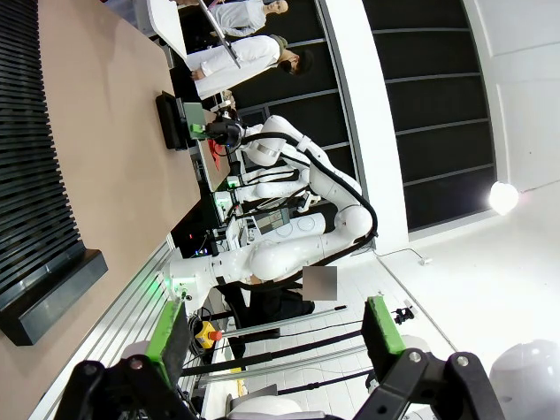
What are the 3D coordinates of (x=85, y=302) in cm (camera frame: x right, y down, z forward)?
(-25.9, 12.3, 36.0)

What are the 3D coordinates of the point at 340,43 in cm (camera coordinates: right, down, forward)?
(86.4, -238.9, 412.7)

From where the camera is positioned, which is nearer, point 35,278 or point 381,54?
point 35,278

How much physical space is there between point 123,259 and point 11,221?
27.4 centimetres

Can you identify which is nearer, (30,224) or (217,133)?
(30,224)

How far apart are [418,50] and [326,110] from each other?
72.80 inches

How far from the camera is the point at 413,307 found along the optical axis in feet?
11.51

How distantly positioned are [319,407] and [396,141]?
387.3 cm

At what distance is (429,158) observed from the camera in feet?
15.79

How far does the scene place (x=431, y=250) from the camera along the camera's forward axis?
4.58 m

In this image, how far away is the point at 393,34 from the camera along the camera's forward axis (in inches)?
167.33

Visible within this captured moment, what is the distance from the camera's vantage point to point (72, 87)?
1.365 ft

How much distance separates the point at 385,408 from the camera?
9.0 cm

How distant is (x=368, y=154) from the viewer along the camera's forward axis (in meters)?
4.55

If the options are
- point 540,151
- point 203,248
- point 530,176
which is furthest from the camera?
point 530,176

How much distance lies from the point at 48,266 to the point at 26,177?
10.1cm

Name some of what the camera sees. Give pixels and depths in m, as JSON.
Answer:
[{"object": "lamp", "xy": [503, 198], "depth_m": 2.556}]

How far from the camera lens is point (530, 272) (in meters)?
3.30
